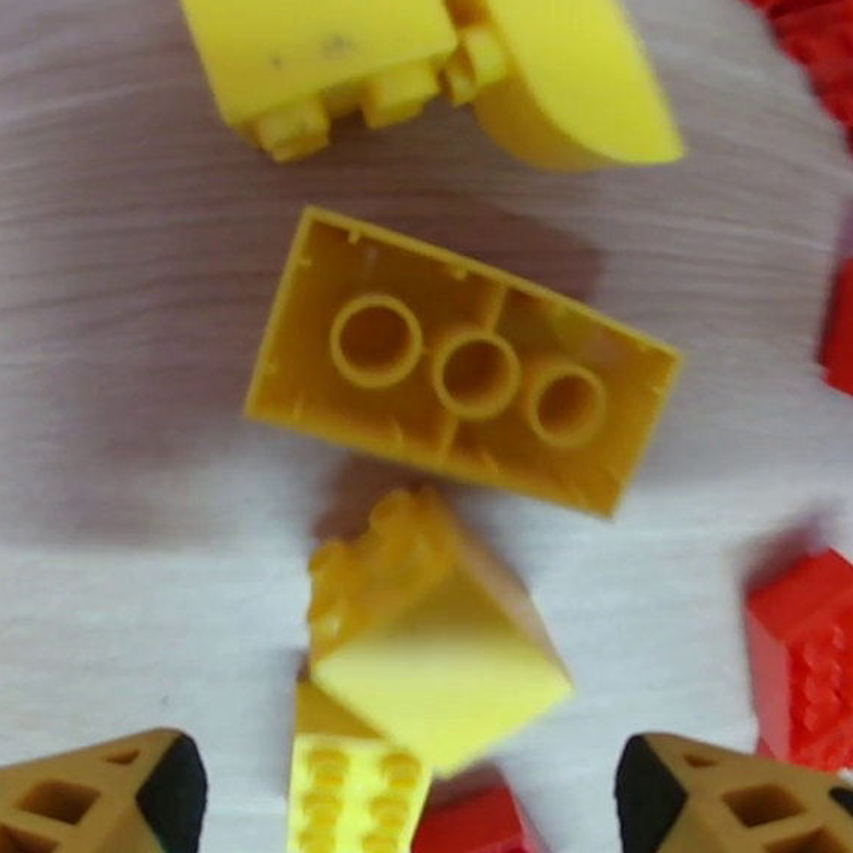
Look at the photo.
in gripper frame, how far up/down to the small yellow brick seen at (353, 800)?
down by 0.045 m

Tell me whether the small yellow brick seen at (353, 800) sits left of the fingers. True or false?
true

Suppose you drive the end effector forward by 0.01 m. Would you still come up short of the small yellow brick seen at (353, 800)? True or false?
true

